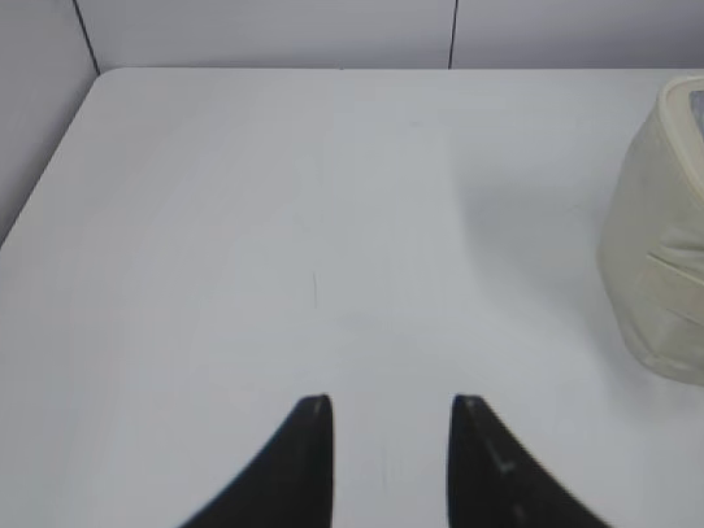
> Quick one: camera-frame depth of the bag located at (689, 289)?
365 millimeters.
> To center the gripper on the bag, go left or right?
Right.
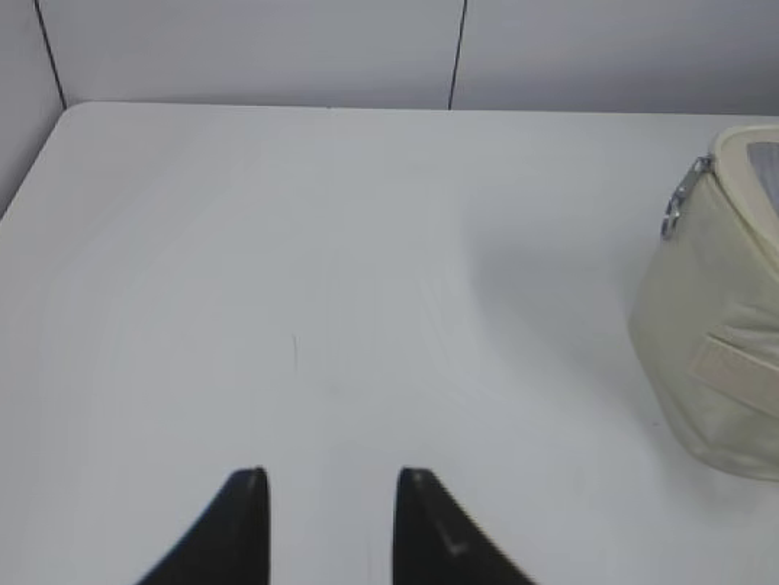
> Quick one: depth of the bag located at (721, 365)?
365 millimeters.
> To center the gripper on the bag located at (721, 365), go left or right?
Right.
